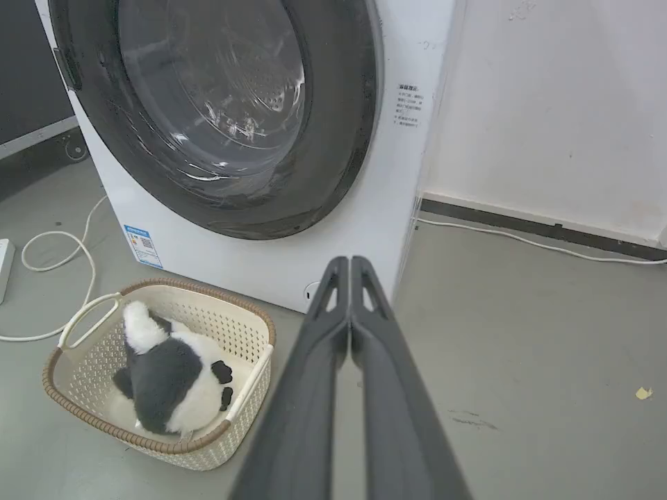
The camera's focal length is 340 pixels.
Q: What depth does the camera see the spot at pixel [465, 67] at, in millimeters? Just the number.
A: 797
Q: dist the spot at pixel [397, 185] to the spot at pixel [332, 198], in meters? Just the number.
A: 0.090
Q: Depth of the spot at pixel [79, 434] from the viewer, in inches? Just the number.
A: 21.5
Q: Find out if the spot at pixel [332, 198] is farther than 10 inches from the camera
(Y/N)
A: Y
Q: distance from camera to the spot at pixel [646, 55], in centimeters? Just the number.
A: 66.6
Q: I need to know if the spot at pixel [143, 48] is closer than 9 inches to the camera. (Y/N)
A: N
